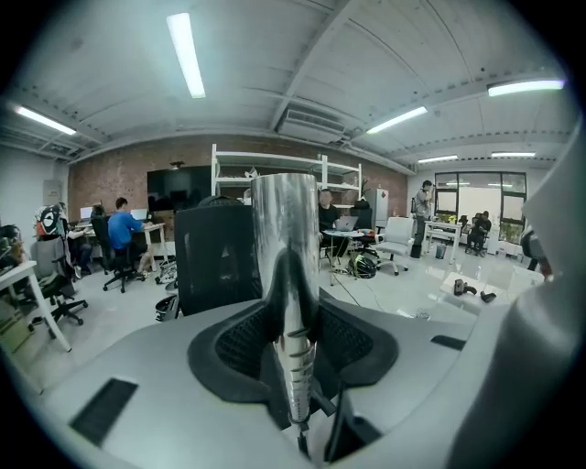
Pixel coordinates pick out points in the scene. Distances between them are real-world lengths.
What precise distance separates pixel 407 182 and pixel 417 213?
3.447m

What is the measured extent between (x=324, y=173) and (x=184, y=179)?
2638 mm

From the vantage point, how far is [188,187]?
201.8cm

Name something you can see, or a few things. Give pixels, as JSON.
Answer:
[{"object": "wand", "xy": [285, 247]}]

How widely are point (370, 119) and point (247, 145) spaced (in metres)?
2.819

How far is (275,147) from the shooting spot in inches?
115.12

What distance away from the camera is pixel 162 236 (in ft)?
7.202

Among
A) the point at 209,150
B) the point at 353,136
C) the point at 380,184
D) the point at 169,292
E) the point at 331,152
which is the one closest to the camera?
the point at 169,292

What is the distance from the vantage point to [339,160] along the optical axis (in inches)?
141.68

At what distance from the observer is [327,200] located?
6.879 feet

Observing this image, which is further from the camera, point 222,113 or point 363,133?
point 363,133

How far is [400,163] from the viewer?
4.495 m

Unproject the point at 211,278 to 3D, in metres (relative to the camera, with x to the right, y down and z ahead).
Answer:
(-0.326, 0.188, 0.498)

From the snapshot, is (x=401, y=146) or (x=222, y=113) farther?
(x=401, y=146)

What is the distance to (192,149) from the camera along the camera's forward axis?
2278mm

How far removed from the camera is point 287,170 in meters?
3.055

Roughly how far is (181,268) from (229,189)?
254.8cm

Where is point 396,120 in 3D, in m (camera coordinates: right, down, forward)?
(1.863, -1.996, 1.720)
